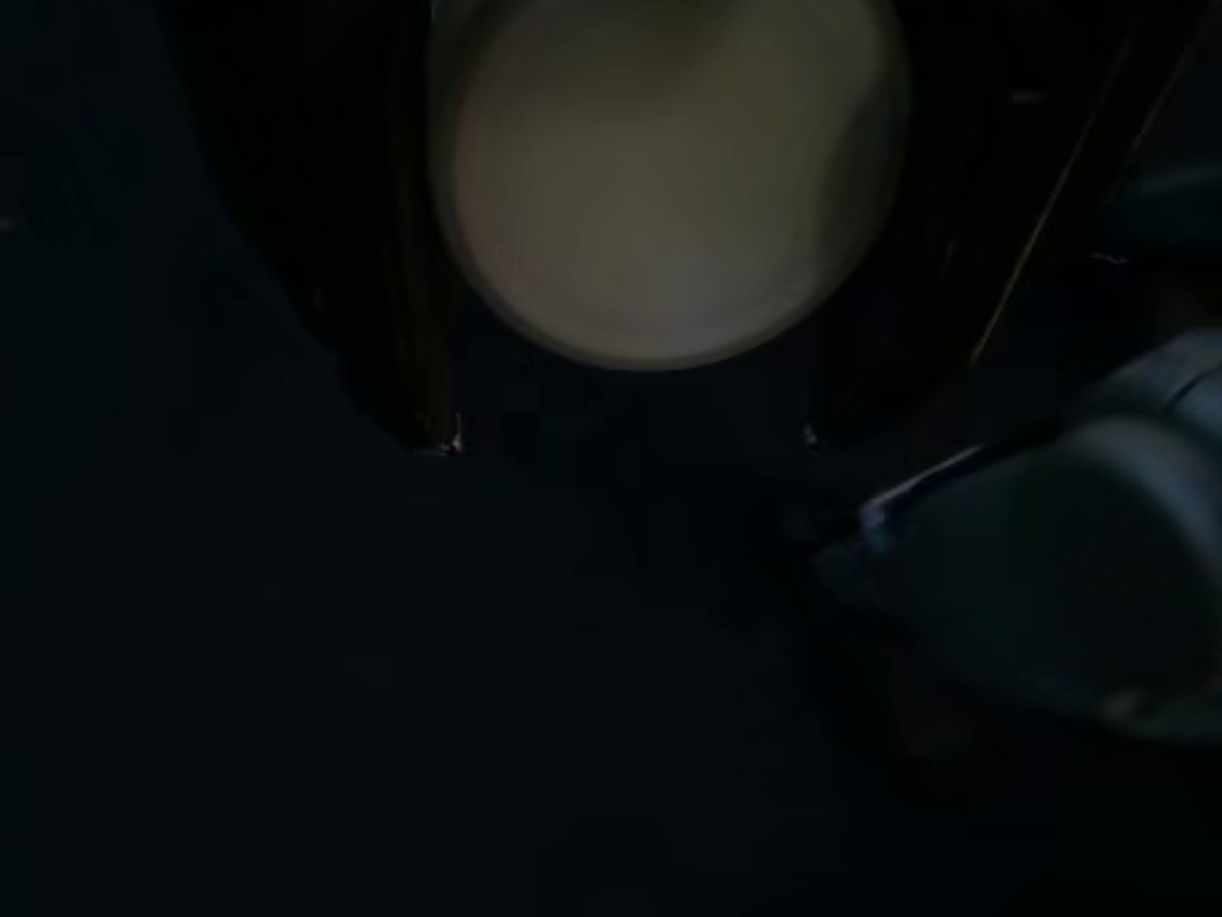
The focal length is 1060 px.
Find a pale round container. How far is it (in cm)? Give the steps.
Position in the image: (663, 127)
Edges: (430, 135), (904, 135)
Span in pixels = 904 - 430 = 474 px
True span ≈ 3.4 cm
Depth = focal length * true span / span in pixels = 1060 * 3.4 / 474 = 7.6 cm
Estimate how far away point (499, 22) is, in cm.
6.8
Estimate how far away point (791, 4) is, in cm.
6.9
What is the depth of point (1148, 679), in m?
0.269
